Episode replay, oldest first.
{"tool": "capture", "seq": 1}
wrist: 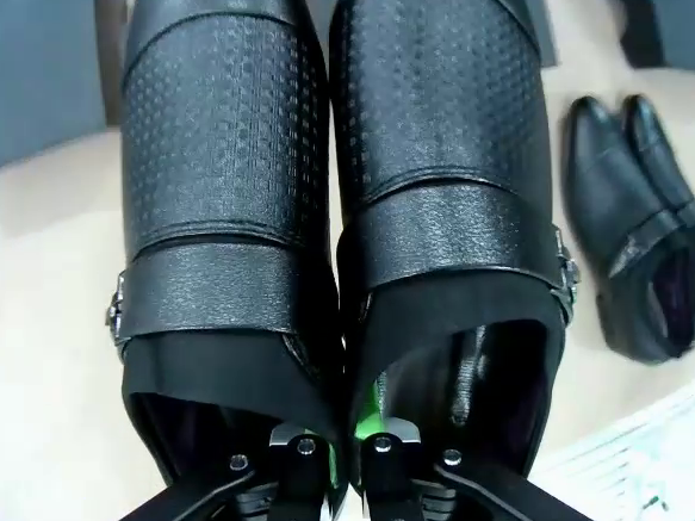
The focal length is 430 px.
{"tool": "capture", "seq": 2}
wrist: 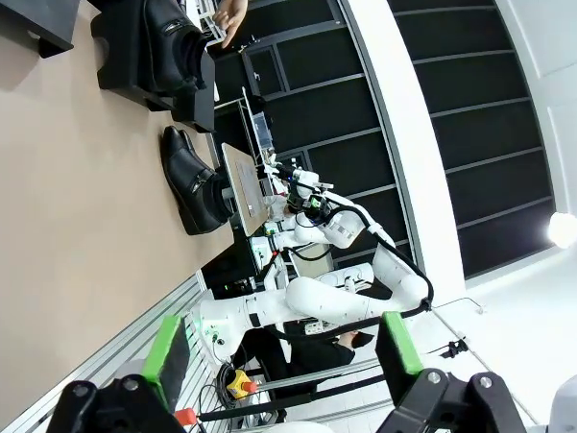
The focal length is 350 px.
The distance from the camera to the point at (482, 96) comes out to 188.8in.
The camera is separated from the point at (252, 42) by 198.3in.
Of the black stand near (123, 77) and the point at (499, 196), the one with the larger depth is the point at (499, 196).
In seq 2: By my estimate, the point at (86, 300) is 15.0in from the camera.
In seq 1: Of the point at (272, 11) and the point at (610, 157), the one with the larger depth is the point at (610, 157).
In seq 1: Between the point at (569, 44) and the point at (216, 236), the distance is 18.8in.
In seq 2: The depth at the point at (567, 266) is 166.8in.
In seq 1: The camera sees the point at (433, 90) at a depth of 4.6in.
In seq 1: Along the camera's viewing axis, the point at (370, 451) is 4.3in out.
